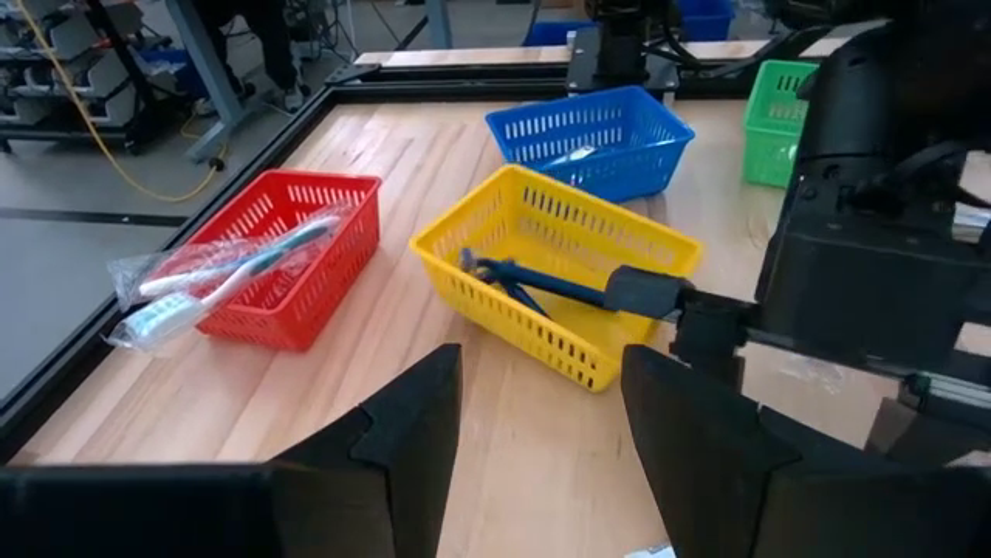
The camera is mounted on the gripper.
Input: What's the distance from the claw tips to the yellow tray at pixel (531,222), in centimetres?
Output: 28.4cm.
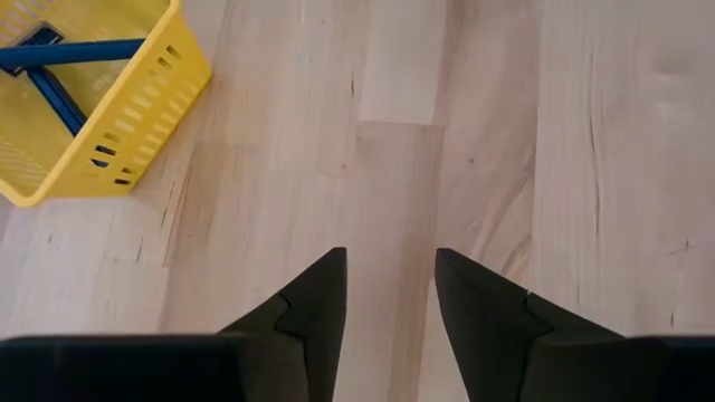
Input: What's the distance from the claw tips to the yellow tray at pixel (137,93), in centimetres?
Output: 14.3cm.
